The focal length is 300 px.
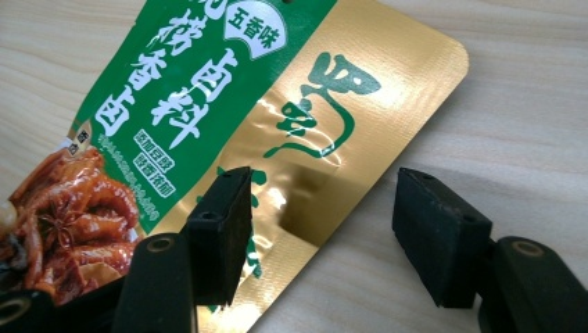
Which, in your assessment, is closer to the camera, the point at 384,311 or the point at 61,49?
the point at 384,311

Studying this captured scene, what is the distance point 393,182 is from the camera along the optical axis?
10.6cm

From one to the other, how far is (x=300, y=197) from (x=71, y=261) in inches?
4.46

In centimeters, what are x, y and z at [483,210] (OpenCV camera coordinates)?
(6.0, 1.4, 9.4)

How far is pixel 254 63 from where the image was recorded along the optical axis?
13.2 cm

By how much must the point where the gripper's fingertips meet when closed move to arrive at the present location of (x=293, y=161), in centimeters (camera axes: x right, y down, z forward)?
(-0.9, -0.9, 0.3)

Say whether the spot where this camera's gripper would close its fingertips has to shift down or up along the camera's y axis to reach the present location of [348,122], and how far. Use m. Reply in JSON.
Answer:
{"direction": "up", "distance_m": 0.023}

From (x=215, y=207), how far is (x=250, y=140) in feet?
0.183

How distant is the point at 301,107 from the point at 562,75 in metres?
0.085

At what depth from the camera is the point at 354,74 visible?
0.113 m

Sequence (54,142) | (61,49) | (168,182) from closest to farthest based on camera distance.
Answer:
1. (168,182)
2. (54,142)
3. (61,49)

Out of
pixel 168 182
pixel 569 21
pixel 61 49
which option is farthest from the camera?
pixel 61 49

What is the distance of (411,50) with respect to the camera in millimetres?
108

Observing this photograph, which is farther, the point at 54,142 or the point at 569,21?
the point at 54,142

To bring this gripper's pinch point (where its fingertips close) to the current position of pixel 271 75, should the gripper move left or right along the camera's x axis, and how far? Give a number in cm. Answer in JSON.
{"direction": "left", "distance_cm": 1.8}

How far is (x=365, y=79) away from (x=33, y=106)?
0.714 feet

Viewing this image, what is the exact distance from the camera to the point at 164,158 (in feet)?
0.443

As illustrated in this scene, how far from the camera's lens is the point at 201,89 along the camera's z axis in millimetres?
138

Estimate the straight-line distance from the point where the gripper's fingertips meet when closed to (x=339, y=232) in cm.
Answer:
1.9

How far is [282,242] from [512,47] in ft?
0.342

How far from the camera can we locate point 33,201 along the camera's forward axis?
0.159m

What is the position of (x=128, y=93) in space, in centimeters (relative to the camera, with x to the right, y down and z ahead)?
(-8.4, -3.7, 15.2)

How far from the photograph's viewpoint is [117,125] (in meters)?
0.150

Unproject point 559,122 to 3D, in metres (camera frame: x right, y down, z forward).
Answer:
(0.081, -0.014, 0.092)

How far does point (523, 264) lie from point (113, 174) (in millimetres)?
156

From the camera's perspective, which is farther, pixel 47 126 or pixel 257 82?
pixel 47 126

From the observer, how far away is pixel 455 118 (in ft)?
0.338
